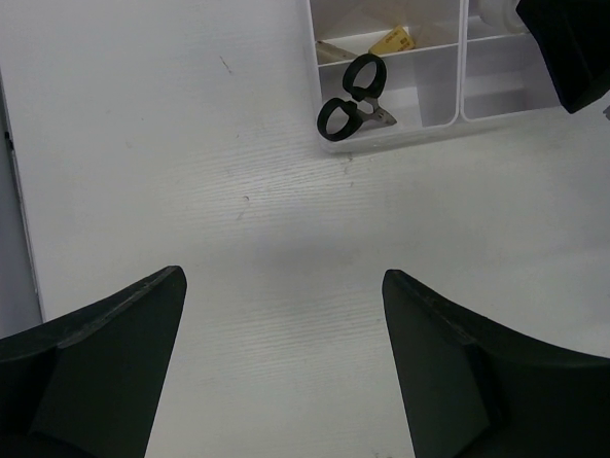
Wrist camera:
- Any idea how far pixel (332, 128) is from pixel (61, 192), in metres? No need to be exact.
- Approx. 0.24 metres.
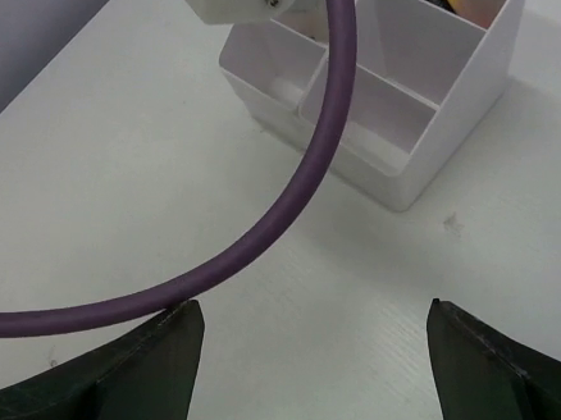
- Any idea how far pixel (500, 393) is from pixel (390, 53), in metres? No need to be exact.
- Approx. 0.36 metres.
